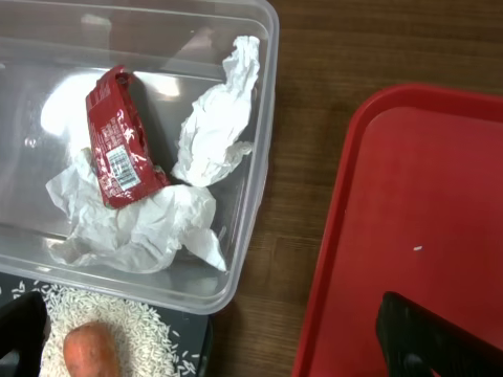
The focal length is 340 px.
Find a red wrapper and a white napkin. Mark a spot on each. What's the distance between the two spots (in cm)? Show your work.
Red wrapper: pixel (129, 176), depth ~ 26.3 cm
White napkin: pixel (209, 152), depth ~ 25.5 cm
Offset across the image ~ 6.4 cm
Depth offset = 26.3 - 25.5 = 0.8 cm
Total distance = sqrt(offset across the image**2 + depth offset**2) = sqrt(6.4**2 + 0.8**2) = 6.4 cm
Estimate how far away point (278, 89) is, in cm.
29.7
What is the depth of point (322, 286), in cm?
26.2
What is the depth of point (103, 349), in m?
0.26
